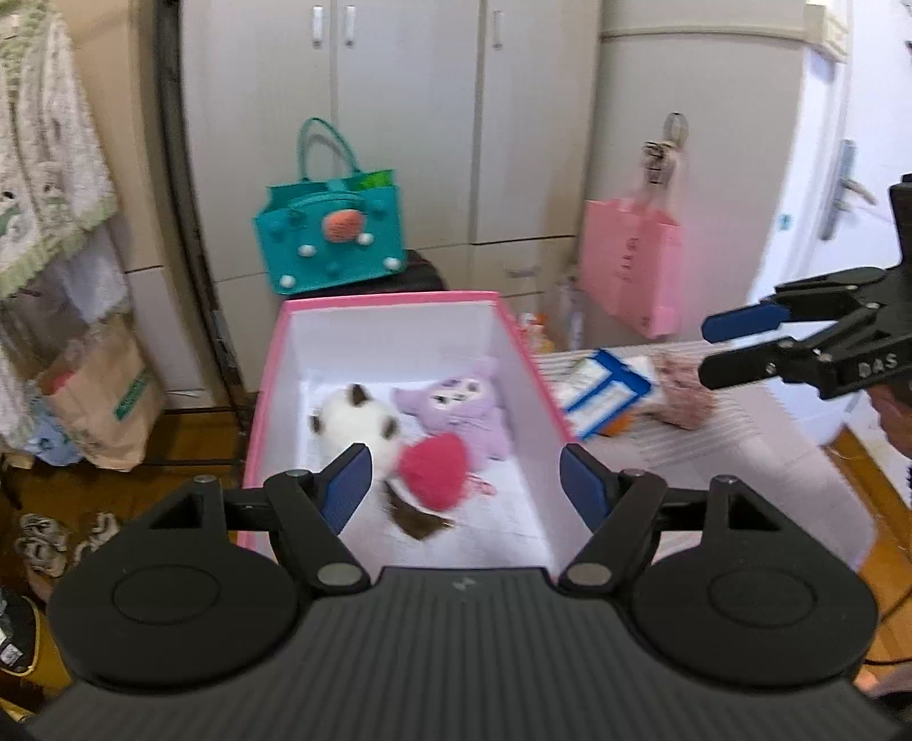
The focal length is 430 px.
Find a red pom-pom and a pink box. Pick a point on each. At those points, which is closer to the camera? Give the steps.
Red pom-pom: pixel (432, 467), depth ≈ 33.2 cm
Pink box: pixel (381, 343), depth ≈ 42.5 cm
Compare the depths: 33.2 < 42.5
Closer to the camera: red pom-pom
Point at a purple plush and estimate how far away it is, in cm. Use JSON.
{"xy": [463, 407], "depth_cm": 38.9}
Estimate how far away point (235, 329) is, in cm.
104.9
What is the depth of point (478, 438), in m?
0.37
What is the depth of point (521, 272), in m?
1.29
